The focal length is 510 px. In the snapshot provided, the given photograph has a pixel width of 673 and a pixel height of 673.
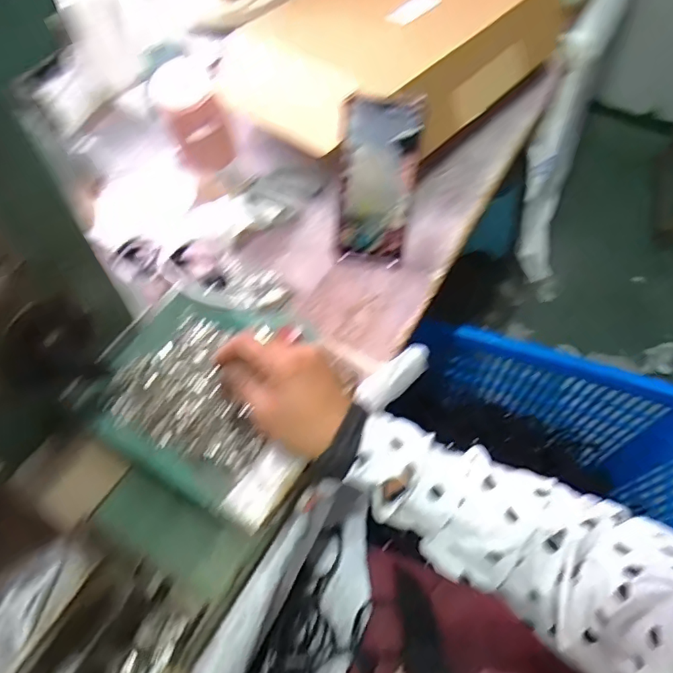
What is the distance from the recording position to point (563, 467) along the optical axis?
115.5 centimetres

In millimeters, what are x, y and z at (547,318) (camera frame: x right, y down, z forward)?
(610, -51, 1482)

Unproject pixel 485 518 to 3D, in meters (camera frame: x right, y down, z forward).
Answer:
(0.096, 0.117, 0.331)

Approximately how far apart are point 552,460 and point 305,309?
2.836 ft

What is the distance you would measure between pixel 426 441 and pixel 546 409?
2.677ft

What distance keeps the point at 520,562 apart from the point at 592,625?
0.161 ft

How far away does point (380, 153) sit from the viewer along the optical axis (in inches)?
19.41

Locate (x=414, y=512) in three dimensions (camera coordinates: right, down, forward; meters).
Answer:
(0.054, 0.122, 0.356)

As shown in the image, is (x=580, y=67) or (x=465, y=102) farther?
(x=580, y=67)

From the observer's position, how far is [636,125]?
1.77 meters

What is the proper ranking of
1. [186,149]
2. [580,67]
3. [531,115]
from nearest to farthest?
[186,149], [531,115], [580,67]

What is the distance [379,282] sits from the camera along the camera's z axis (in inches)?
22.00

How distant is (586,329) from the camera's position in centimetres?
148.4

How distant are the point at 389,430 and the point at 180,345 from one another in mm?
195

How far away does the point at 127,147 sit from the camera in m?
0.65

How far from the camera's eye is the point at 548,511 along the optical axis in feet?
1.09

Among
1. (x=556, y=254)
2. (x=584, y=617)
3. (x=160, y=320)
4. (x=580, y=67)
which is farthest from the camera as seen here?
(x=556, y=254)

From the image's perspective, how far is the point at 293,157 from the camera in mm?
619

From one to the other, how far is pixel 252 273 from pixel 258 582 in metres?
0.29

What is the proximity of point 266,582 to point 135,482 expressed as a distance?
128 mm

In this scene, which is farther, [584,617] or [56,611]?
[584,617]

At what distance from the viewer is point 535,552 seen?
324 mm

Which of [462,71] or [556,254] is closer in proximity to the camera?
[462,71]
